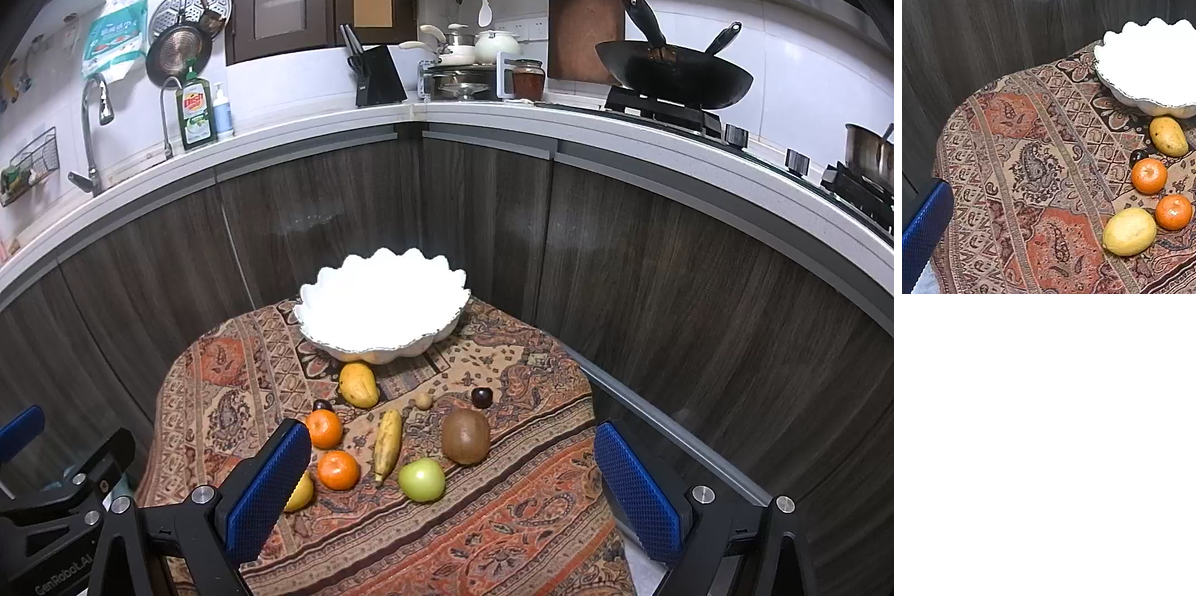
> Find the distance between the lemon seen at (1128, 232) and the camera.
The photo places the lemon seen at (1128, 232) at a depth of 0.320 m.
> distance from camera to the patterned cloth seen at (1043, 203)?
Looking through the camera, the patterned cloth seen at (1043, 203) is about 0.416 m away.
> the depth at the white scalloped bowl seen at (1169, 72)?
The white scalloped bowl seen at (1169, 72) sits 0.562 m from the camera.
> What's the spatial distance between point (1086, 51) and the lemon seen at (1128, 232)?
A straight line from point (1086, 51) to the lemon seen at (1128, 232) would be 0.460 m long.
